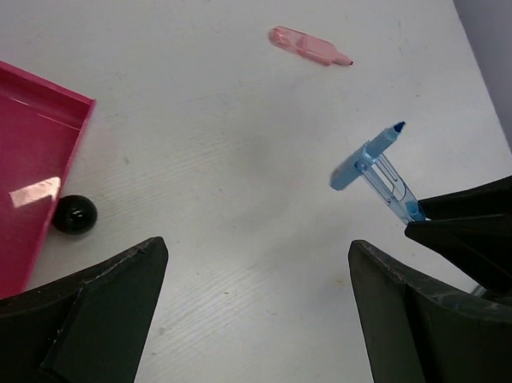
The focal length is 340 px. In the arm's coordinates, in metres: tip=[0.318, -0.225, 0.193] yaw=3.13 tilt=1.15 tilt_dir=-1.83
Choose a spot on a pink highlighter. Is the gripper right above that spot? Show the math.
Pink highlighter: at (315, 49)
Where the gripper would land: (168, 260)
Gap right in the image ≈ 0.151 m
Gap up in the image ≈ 0.252 m
Image right, in the arm's axes = (cos(yaw), sin(yaw)) = (cos(3.13), sin(3.13)) = (-1.000, 0.012)
Image up, in the arm's axes = (-sin(yaw), cos(yaw)) = (-0.012, -1.000)
Move = gap right × image right + gap up × image up = 0.151 × (-1.000, 0.012) + 0.252 × (-0.012, -1.000) = (-0.154, -0.250) m
Target = tip + move = (0.318, -0.225) + (-0.154, -0.250) = (0.164, -0.475) m
Distance to move = √((-0.154)² + (-0.250)²) = 0.294 m
Lined up (within 0.02 m)? 0.294 ≥ 0.02, so no
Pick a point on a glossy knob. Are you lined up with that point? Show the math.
Glossy knob: at (75, 218)
Where the gripper would land: (168, 260)
Gap right in the image ≈ -0.075 m
Gap up in the image ≈ 0.026 m
Image right, in the arm's axes = (cos(yaw), sin(yaw)) = (cos(3.13), sin(3.13)) = (-1.000, 0.012)
Image up, in the arm's axes = (-sin(yaw), cos(yaw)) = (-0.012, -1.000)
Move = gap right × image right + gap up × image up = -0.075 × (-1.000, 0.012) + 0.026 × (-0.012, -1.000) = (0.075, -0.027) m
Target = tip + move = (0.318, -0.225) + (0.075, -0.027) = (0.393, -0.252) m
Distance to move = √(0.075² + (-0.027)²) = 0.080 m
Lined up (within 0.02 m)? 0.080 ≥ 0.02, so no
